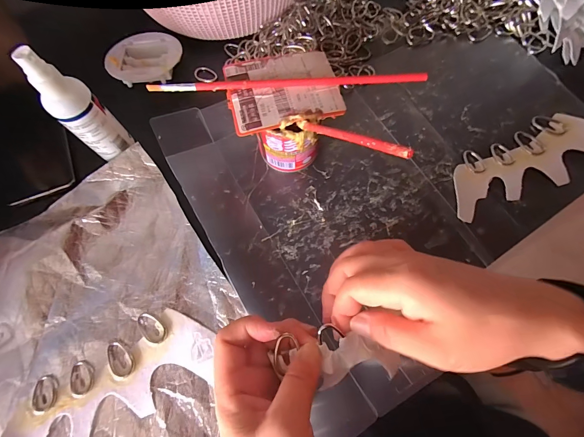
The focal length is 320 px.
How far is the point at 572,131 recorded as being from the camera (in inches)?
13.48

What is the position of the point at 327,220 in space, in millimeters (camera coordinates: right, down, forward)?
(36, 2, 322)

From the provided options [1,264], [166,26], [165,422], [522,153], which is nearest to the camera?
[165,422]

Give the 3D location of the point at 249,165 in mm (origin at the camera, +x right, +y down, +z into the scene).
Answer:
(-47, -58, 348)

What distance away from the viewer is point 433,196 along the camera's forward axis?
1.070 feet

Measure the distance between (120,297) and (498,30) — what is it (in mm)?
535

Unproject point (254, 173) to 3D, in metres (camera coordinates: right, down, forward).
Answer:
(-0.041, -0.049, 0.345)

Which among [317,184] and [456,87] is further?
[456,87]

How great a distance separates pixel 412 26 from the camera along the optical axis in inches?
15.68

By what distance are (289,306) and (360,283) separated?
117mm

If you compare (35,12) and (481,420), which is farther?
(35,12)

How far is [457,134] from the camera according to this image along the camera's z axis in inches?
13.82

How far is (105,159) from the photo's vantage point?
34.4cm

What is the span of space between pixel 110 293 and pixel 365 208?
0.872 feet

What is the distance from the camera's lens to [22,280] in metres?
0.30

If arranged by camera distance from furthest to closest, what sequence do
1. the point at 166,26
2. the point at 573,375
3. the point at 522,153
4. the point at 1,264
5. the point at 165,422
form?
1. the point at 166,26
2. the point at 522,153
3. the point at 1,264
4. the point at 165,422
5. the point at 573,375

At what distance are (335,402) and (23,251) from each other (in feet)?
1.22

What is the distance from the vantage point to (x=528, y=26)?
388 millimetres

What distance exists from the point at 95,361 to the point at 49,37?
417 mm

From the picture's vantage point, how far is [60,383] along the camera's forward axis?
27.6cm

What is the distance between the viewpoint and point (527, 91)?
0.37m

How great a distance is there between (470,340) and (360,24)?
372 millimetres

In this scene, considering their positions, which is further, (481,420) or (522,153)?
(522,153)
